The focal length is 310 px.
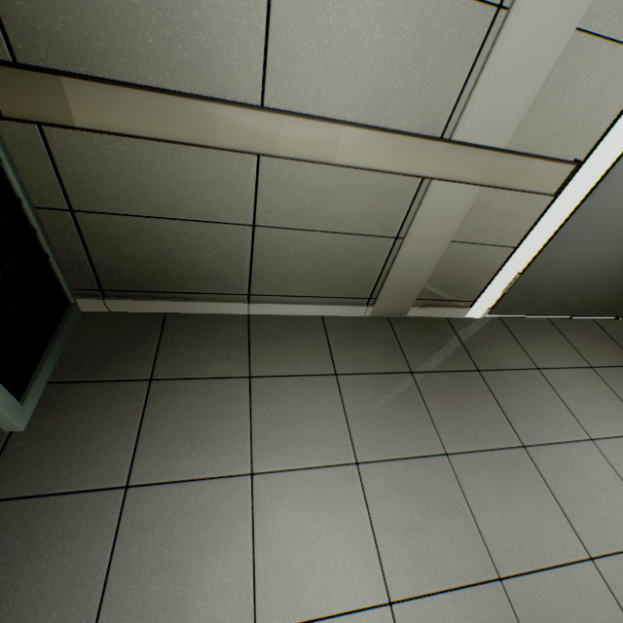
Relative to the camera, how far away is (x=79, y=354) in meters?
1.63

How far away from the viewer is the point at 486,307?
2391 mm

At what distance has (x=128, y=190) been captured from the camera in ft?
4.55

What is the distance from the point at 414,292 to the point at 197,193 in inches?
58.1

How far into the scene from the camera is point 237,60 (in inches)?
44.1

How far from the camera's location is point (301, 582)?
45.9 inches

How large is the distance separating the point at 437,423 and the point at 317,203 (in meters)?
1.36

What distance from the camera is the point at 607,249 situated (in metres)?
2.13

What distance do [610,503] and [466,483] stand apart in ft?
2.61

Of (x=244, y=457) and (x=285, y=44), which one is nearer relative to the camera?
(x=285, y=44)

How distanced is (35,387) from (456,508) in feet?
6.58

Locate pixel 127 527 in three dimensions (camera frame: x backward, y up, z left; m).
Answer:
(-1.18, -0.82, 0.70)

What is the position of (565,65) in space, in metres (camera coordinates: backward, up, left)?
(-1.30, 1.02, -1.06)

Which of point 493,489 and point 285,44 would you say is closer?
point 285,44

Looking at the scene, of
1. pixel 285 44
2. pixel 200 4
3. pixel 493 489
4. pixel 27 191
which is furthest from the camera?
pixel 493 489

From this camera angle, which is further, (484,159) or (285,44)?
(484,159)

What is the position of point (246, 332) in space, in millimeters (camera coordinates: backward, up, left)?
(-1938, -130, 403)

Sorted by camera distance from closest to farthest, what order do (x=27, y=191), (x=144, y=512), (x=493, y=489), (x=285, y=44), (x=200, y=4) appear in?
1. (x=200, y=4)
2. (x=285, y=44)
3. (x=144, y=512)
4. (x=27, y=191)
5. (x=493, y=489)

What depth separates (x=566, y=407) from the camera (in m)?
2.00

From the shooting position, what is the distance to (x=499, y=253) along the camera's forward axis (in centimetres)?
203

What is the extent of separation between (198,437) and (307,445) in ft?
1.70

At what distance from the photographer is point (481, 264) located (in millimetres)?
2076

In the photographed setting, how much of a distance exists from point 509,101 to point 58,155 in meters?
1.89
